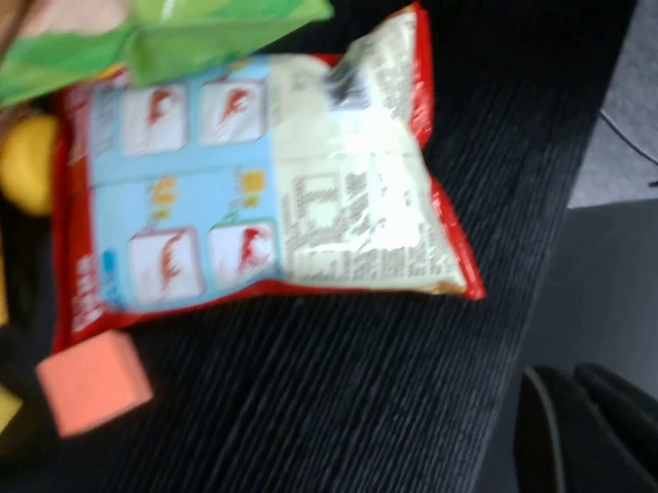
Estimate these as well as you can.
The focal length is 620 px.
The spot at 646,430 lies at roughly 87mm from the camera.
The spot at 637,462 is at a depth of 80mm.
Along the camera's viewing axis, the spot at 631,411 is 92mm out.
